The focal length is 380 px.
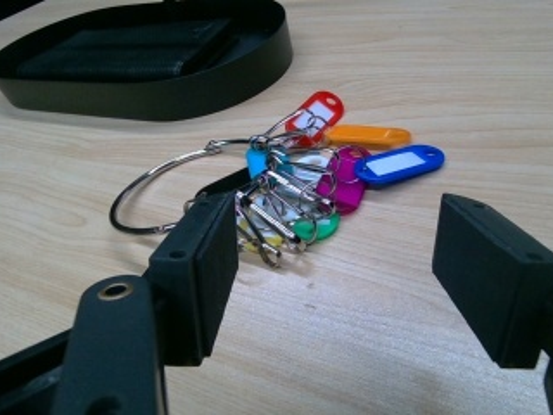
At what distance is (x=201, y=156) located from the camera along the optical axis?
229 mm

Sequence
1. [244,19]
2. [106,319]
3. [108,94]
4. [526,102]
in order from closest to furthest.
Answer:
[106,319] → [526,102] → [108,94] → [244,19]

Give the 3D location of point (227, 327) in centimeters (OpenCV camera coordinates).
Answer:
(-1.9, 4.6, 14.5)

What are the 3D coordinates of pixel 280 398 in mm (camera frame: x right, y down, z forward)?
(2, 62, 122)

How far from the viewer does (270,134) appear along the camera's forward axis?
0.674 ft

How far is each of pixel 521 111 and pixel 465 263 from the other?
15.9cm

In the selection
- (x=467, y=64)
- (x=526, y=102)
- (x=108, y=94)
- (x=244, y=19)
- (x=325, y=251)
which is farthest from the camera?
(x=244, y=19)

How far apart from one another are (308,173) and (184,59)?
16.8 cm

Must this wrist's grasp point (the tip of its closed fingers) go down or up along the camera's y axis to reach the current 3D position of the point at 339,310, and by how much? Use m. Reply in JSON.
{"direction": "down", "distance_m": 0.032}

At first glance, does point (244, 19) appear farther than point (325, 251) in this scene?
Yes

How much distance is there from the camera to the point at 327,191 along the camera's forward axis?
0.557ft

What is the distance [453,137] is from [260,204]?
111 millimetres

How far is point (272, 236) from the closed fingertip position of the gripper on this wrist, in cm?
5.5

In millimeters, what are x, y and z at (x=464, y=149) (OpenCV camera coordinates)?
(95, -30, 184)

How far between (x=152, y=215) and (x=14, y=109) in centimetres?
23.2

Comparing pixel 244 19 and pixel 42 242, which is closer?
pixel 42 242

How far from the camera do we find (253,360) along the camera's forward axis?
0.438ft

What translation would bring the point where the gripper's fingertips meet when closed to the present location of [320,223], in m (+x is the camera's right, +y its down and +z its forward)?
(0.002, 0.001, 0.053)

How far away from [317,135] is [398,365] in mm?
127

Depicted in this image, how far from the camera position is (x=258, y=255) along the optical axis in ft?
0.544

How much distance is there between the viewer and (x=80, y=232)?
204 millimetres

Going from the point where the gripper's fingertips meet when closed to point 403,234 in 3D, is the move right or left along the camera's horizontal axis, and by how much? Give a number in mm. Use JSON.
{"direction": "right", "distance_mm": 37}

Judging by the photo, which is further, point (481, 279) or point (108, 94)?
point (108, 94)

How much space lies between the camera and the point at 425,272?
0.464 ft

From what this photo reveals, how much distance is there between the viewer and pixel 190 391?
0.429 ft

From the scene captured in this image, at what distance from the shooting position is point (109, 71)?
0.311 metres

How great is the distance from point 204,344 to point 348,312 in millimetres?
75
